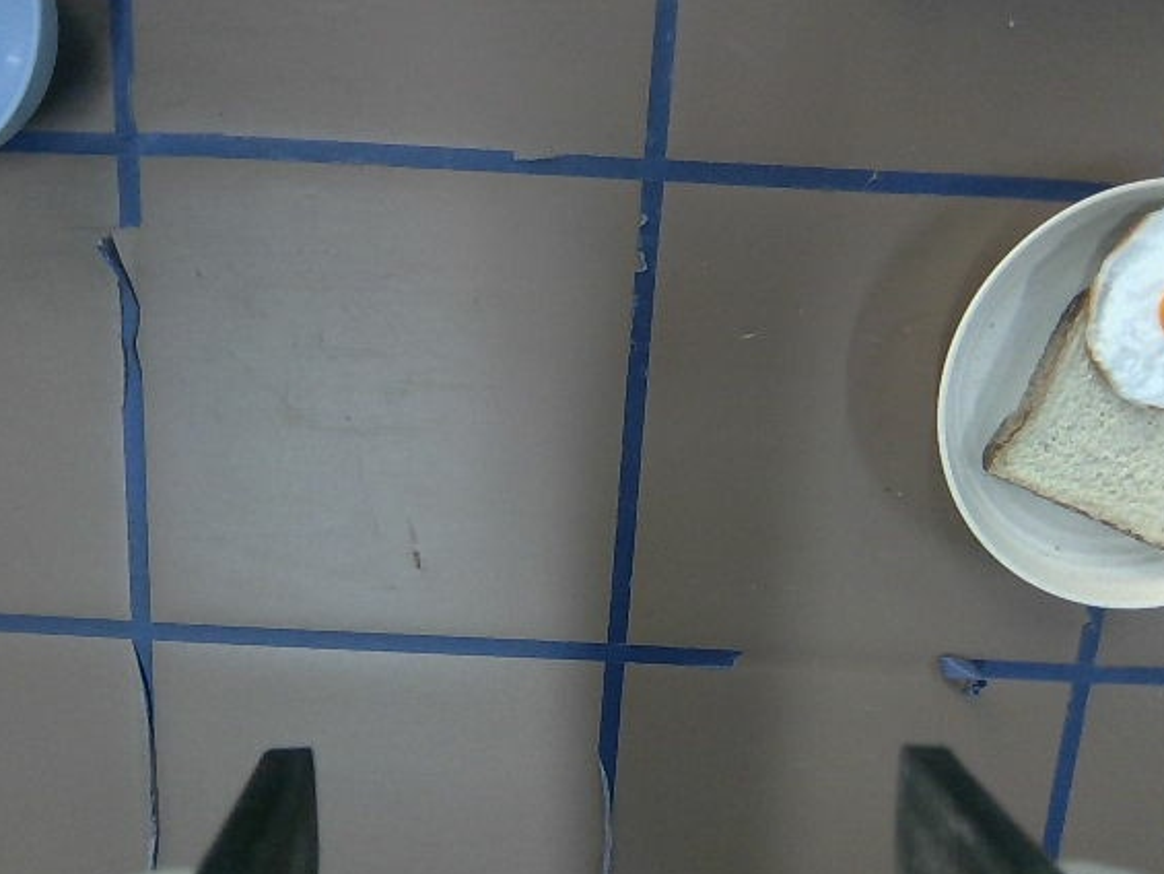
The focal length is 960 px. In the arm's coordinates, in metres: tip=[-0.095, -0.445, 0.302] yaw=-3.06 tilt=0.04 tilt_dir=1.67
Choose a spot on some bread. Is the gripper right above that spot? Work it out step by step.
Bread: at (1099, 454)
Where the gripper would land: (554, 447)
Error right in the picture ≈ 0.254 m
Error up in the picture ≈ -0.008 m
Picture right, in the arm's axes = (cos(yaw), sin(yaw)) = (cos(-3.06), sin(-3.06)) = (-0.997, -0.082)
Picture up, in the arm's axes = (-sin(yaw), cos(yaw)) = (0.082, -0.997)
Move = error right * picture right + error up * picture up = 0.254 * (-0.997, -0.082) + (-0.008) * (0.082, -0.997) = (-0.254, -0.013) m
Target = tip + move = (-0.095, -0.445) + (-0.254, -0.013) = (-0.349, -0.458) m
Distance to move = sqrt((-0.254)^2 + (-0.013)^2) = 0.254 m
Lined up (within 0.02 m)? 0.254 >= 0.02, so no
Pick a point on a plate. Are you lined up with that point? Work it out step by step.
Plate: at (1066, 553)
Where the gripper would land: (554, 447)
Error right in the picture ≈ 0.249 m
Error up in the picture ≈ -0.058 m
Picture right, in the arm's axes = (cos(yaw), sin(yaw)) = (cos(-3.06), sin(-3.06)) = (-0.997, -0.082)
Picture up, in the arm's axes = (-sin(yaw), cos(yaw)) = (0.082, -0.997)
Move = error right * picture right + error up * picture up = 0.249 * (-0.997, -0.082) + (-0.058) * (0.082, -0.997) = (-0.253, 0.037) m
Target = tip + move = (-0.095, -0.445) + (-0.253, 0.037) = (-0.348, -0.408) m
Distance to move = sqrt((-0.253)^2 + 0.037^2) = 0.256 m
Lined up (within 0.02 m)? 0.256 >= 0.02, so no
